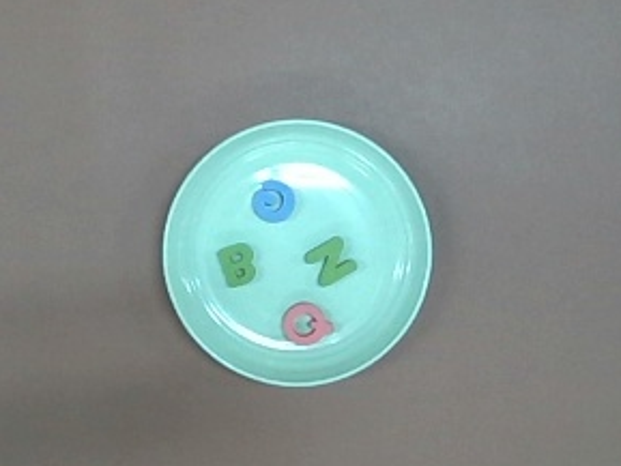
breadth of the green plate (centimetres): 20
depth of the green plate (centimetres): 63
